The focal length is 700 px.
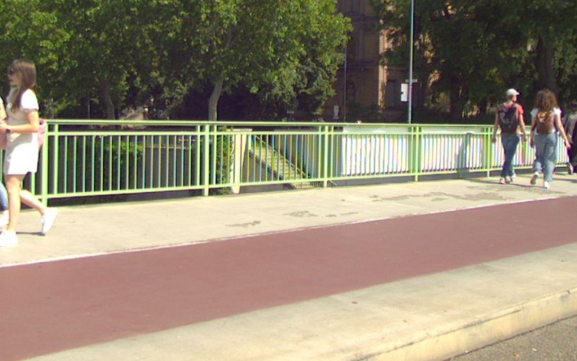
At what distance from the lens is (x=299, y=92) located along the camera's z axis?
65.6 m

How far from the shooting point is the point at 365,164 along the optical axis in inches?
490

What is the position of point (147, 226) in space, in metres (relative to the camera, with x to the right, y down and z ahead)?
(-1.53, 0.48, 7.42)

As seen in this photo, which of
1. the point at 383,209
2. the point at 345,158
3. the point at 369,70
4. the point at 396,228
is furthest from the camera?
the point at 369,70

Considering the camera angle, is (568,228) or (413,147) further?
(413,147)

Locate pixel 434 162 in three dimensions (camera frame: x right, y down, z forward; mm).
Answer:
(2747, -365, 13904)

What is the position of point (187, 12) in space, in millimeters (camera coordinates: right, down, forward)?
(-5561, -8872, 37400)

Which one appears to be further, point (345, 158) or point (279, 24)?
point (279, 24)

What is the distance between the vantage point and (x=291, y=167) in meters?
11.1

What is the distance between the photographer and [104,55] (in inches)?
1674

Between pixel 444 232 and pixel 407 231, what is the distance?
42 centimetres

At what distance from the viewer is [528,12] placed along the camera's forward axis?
44025 millimetres

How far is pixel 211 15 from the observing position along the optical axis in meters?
40.5

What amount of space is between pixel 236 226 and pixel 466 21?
43.3 metres

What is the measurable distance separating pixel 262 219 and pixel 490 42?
1728 inches

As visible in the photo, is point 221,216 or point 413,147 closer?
point 221,216

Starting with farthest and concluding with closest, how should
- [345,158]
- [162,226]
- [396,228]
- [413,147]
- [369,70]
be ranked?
[369,70]
[413,147]
[345,158]
[396,228]
[162,226]

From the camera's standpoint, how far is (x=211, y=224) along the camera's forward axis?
774 cm

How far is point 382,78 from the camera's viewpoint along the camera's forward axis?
7129cm

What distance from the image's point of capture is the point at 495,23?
168 feet

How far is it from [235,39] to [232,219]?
123 ft

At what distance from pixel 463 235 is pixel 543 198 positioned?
13.4 feet

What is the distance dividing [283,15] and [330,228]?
112 ft
